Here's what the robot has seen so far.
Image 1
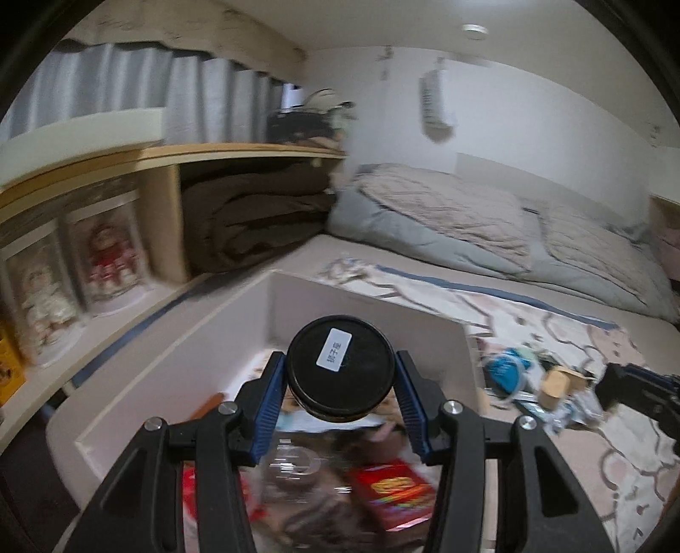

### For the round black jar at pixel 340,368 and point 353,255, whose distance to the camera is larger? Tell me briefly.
point 353,255

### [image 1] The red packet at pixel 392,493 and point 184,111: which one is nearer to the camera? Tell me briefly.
It's the red packet at pixel 392,493.

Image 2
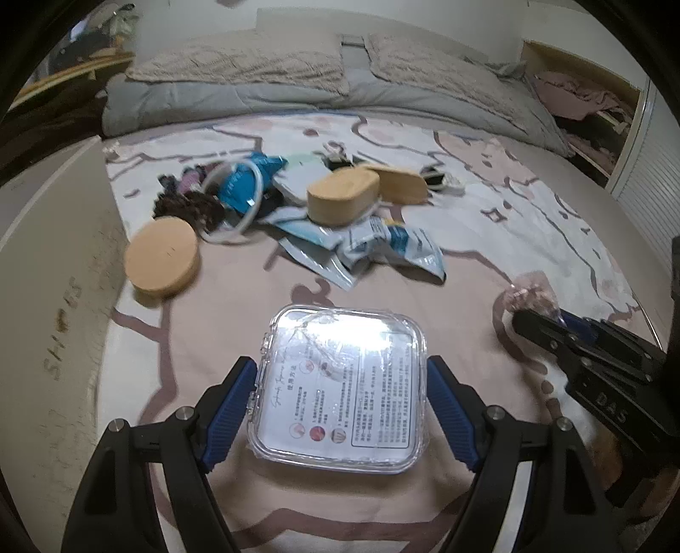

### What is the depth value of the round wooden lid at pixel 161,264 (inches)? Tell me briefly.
6.5 inches, roughly.

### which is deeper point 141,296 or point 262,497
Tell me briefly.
Point 141,296 is the more distant one.

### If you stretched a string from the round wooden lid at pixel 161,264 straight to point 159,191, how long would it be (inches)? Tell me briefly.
6.9 inches or so.

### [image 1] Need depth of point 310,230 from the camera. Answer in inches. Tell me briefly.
Maybe 31.2 inches.

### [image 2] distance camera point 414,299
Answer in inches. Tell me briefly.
Approximately 7.3 inches.

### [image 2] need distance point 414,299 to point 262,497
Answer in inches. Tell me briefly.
Just about 6.3 inches.

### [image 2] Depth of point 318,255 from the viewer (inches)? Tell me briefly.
Roughly 7.9 inches.

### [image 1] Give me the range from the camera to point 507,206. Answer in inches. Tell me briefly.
That's 34.0 inches.

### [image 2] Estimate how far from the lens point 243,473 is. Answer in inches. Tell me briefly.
Roughly 4.0 inches from the viewpoint.

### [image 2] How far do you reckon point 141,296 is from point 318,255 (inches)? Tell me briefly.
Roughly 5.9 inches.

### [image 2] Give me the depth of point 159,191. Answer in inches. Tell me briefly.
Depth: 10.3 inches.

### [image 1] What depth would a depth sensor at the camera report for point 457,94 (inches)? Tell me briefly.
34.7 inches.

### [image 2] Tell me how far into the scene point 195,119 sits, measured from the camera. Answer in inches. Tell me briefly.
It's about 20.4 inches away.

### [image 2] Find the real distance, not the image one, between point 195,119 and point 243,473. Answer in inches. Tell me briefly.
It's about 30.6 inches.

